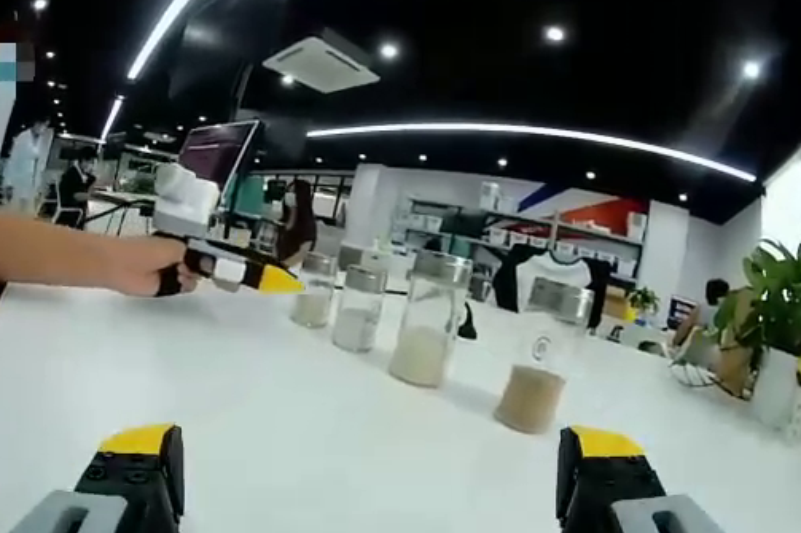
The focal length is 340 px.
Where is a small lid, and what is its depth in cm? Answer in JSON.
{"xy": [440, 266], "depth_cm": 28.2}
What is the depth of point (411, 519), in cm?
12.7
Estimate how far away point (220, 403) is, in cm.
19.1
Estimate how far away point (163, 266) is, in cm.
30.7
